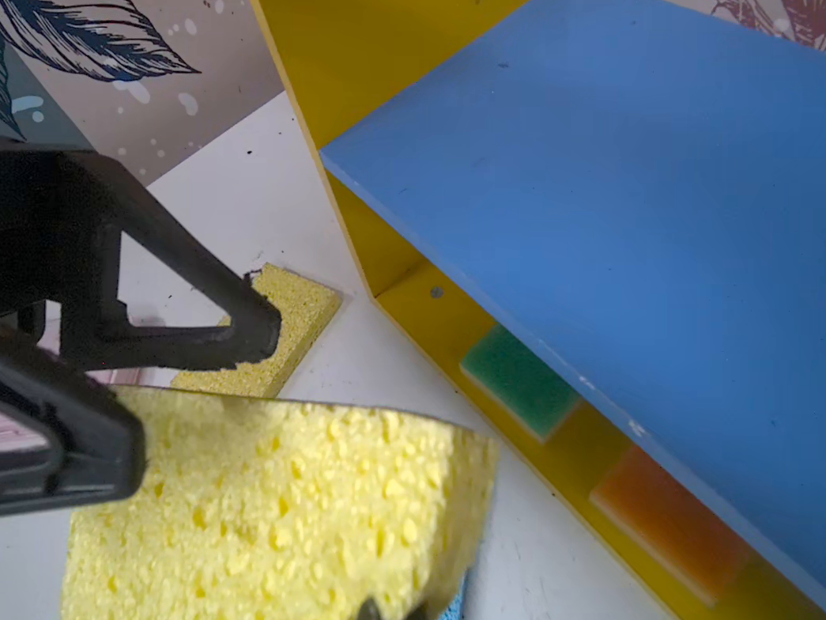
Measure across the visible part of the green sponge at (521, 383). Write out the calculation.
Actual span ≈ 6.7 cm
Edge pixels: (477, 344), (563, 420)
Span in the image = √((563 - 477)² + (420 - 344)²) = 115 px
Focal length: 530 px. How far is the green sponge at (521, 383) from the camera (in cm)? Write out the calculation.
Depth = focal length · actual span / span in the image = 530 · 6.7 / 115 = 30.9 cm
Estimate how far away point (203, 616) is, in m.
0.107
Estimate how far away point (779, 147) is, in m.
0.227
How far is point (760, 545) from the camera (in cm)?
15.7
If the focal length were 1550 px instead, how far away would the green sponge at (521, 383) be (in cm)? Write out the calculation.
Depth = focal length · actual span / span in the image = 1550 · 6.7 / 115 = 90.3 cm
